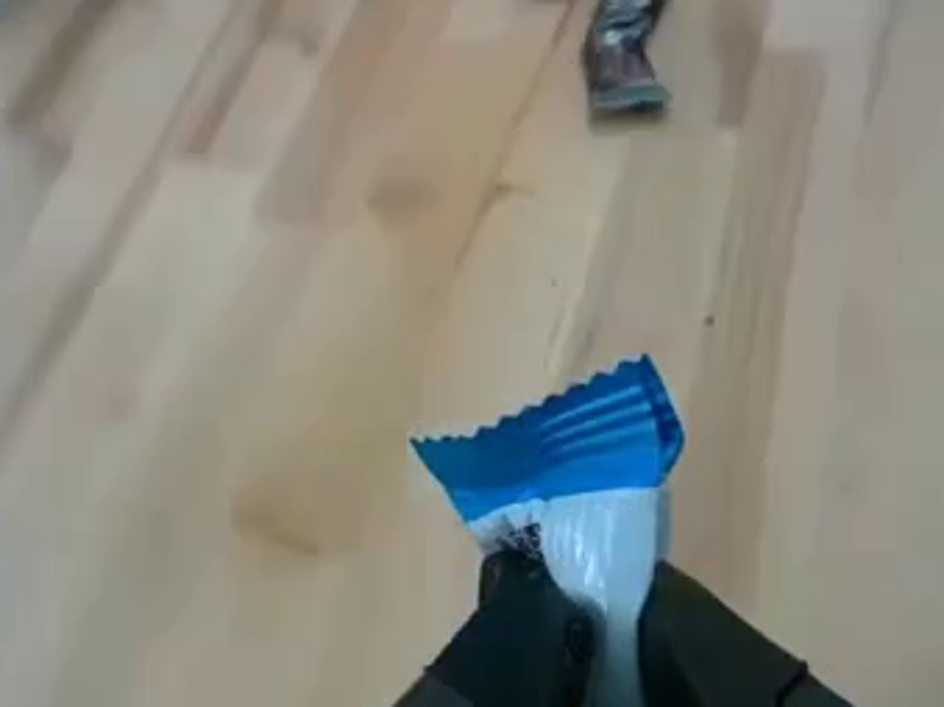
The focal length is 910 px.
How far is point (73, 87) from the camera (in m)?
0.39
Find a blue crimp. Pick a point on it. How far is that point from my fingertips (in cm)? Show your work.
Where the fingertips would meet: pixel (587, 597), depth ≈ 11.0 cm
Blue crimp: pixel (591, 441), depth ≈ 9.6 cm
Ahead = object depth − fingertip depth = 9.6 − 11.0 = -1.4 cm
Right of the fingertips ≈ -0.1 cm
Down from the fingertips ≈ -1.9 cm
Straight-line distance = √(ahead² + right² + down²) = √((-1.4)² + (-0.1)² + (-1.9)²) = 2.4 cm
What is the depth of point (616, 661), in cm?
8.8
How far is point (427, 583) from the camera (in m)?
0.27
